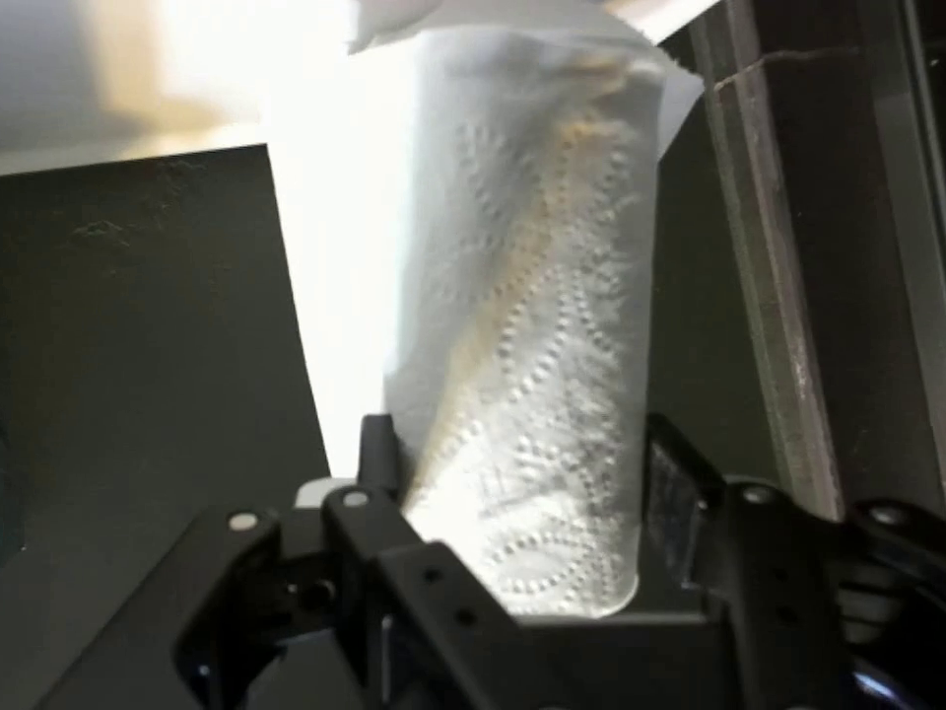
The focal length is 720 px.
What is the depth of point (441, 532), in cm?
15.0
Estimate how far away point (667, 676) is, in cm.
8.6
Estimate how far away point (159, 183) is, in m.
0.288
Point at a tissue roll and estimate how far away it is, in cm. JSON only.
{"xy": [514, 381], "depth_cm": 14.6}
